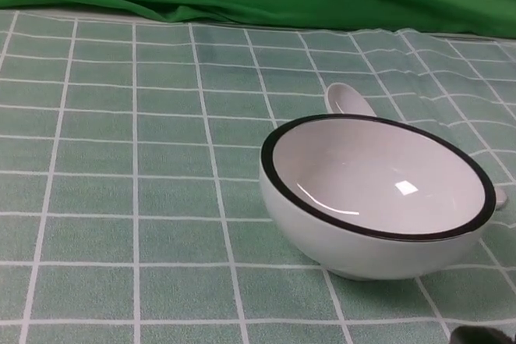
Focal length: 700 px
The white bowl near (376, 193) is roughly eleven centimetres across.
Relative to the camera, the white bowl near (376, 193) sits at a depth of thirty-seven centimetres.
